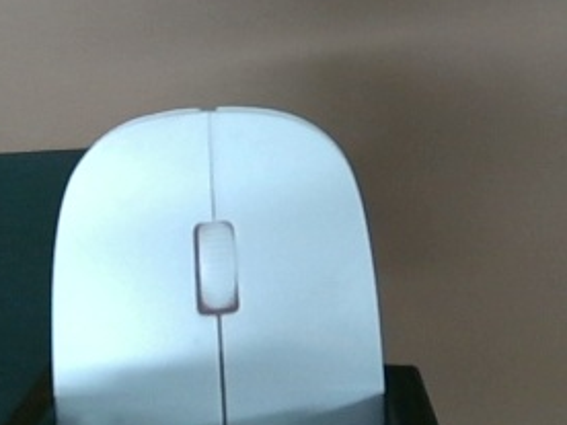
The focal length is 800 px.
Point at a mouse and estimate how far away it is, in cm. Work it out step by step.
Location: (216, 337)
Edge pixels: (51, 352), (380, 343)
Size in the image = sqrt((380 - 51)^2 + (352 - 343)^2) = 329 px
Real size: about 5.7 cm
Distance = focal length * real size / size in the image = 800 * 5.7 / 329 = 13.9 cm
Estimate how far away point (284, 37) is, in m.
0.30
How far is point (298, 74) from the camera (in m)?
0.31
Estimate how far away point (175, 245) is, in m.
0.14
